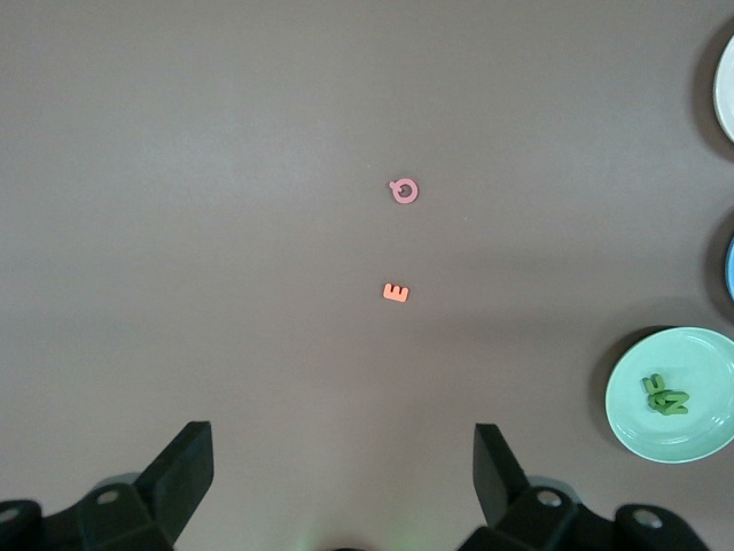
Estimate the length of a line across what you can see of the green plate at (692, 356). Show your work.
Actual size ≈ 19.1 cm
Edge pixels: (669, 330), (669, 463)
Apparent size = 463 - 330 = 133 px
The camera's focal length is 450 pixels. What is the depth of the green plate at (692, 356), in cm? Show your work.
Depth = focal length * actual size / apparent size = 450 * 19.1 / 133 = 64.6 cm
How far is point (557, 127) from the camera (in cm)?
57.5
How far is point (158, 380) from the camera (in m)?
0.658
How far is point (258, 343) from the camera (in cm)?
64.2
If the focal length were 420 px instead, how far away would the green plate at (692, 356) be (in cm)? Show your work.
Depth = focal length * actual size / apparent size = 420 * 19.1 / 133 = 60.3 cm
